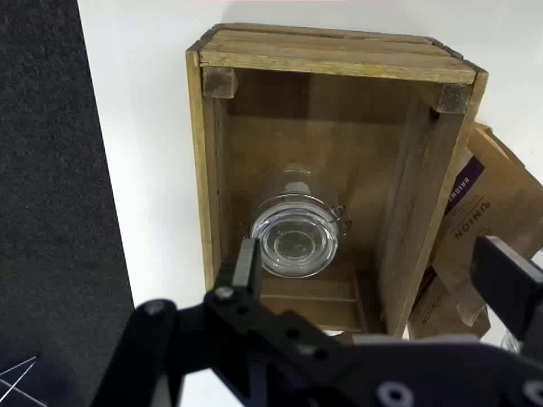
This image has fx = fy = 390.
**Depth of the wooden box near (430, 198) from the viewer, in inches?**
roughly 13.7 in

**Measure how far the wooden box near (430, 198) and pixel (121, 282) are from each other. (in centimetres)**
roughly 153.4 cm

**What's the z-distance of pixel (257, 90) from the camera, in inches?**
roughly 16.7 in

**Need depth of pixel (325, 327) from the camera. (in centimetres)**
roughly 50.6 cm

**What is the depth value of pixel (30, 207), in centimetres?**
roughly 144.2 cm

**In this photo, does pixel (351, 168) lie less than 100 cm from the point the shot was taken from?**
yep

